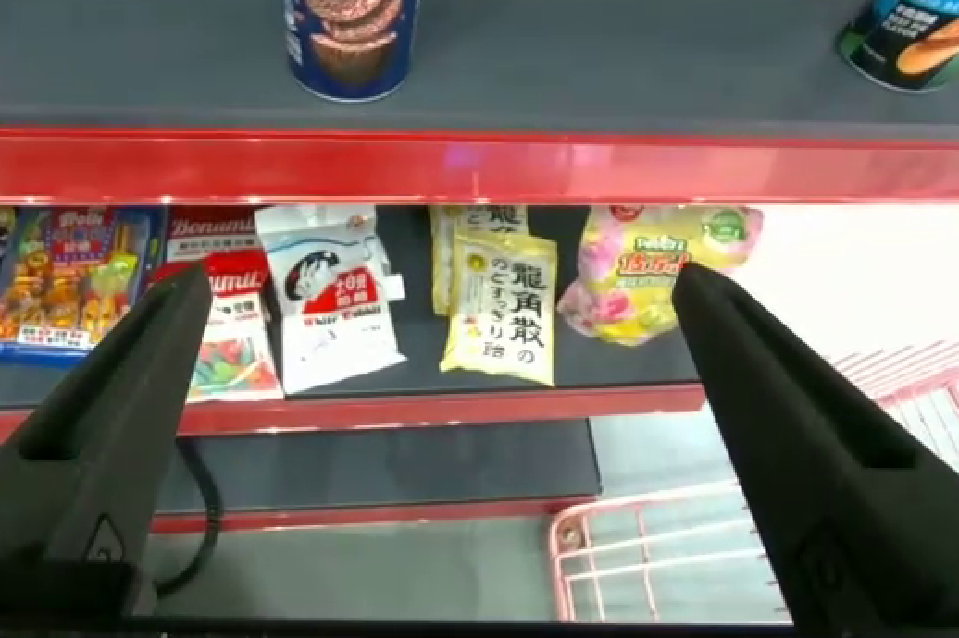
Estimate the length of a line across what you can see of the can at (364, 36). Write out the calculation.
Real size ~ 6.1 cm
Endpoints: (287, 36), (411, 36)
Size in the image = 411 - 287 = 124 px
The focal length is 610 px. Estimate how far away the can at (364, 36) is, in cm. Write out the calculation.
Depth = focal length * real size / size in the image = 610 * 6.1 / 124 = 30.0 cm
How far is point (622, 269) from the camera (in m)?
0.660
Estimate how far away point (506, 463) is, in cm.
106.0
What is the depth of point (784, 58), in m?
0.378
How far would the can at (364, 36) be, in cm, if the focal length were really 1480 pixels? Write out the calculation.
Depth = focal length * real size / size in the image = 1480 * 6.1 / 124 = 72.8 cm
